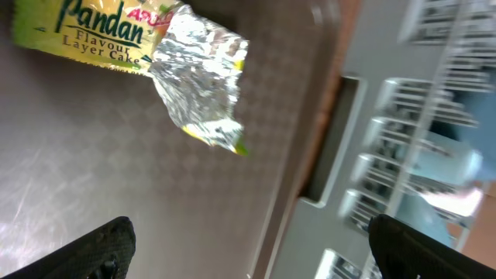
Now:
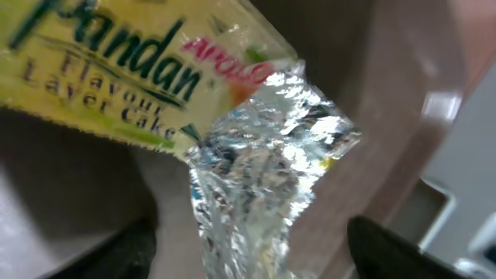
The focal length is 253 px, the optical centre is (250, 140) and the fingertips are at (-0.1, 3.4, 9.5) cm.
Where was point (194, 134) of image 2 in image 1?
[149, 60]
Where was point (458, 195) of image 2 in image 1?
[366, 78]
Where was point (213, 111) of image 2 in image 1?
[154, 45]
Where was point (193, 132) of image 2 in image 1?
[148, 59]
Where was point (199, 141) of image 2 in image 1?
[153, 63]
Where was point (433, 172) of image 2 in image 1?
[347, 68]
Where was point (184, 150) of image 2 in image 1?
[147, 69]
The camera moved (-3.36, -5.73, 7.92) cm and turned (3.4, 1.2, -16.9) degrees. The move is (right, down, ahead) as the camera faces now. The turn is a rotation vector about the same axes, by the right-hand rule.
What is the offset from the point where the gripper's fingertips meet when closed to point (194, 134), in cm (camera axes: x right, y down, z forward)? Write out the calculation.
In image 1: (149, 60)
Lens distortion: small
Without the rotation = (149, 60) rotated by (-3.4, -1.2, 16.9) degrees = (170, 49)
Parallax in y = 49 - 134 = -85 px
Pixels from centre = 49 - 140 = -91 px
Depth = (focal length × move down - pixels from centre × move ahead) / parallax = (253 × (-5.73) - (-91) × 7.92) / (-85) = (-1449.69 - (-720.72)) / (-85) = -728.97 / (-85) = 8.6 cm
Right of the camera = (x - centre x) × depth / focal length = (194 - 250) × 8.6 / 253 = -1.9 cm
Down from the camera = (y - centre y) × depth / focal length = (134 - 140) × 8.6 / 253 = -0.2 cm
Offset = (right, down, depth) - fingertips = (-1.9, -0.2, 8.6) - (-0.1, 3.4, 9.5) = (-1.8, -3.6, -0.9) cm
Would closing now pinch that exact spot? no
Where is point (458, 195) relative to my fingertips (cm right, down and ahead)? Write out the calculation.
In image 1: (366, 78)
Lens distortion: small
Without the rotation = (366, 78) rotated by (-3.4, -1.2, 16.9) degrees = (369, 129)
Parallax in x = 369 - 458 = -89 px
Pixels from centre = 369 - 250 = 119 px
Depth = (focal length × move right - pixels from centre × move ahead) / parallax = (253 × (-3.36) - 119 × 7.92) / (-89) = (-850.08 - 942.48) / (-89) = -1792.56 / (-89) = 20.1 cm
Right of the camera ≈ 16.8 cm
Down from the camera ≈ 4.5 cm
Offset = (right, down, depth) - fingertips = (16.8, 4.5, 20.1) - (-0.1, 3.4, 9.5) = (16.9, 1.1, 10.6) cm
Would closing now pinch that exact spot? no
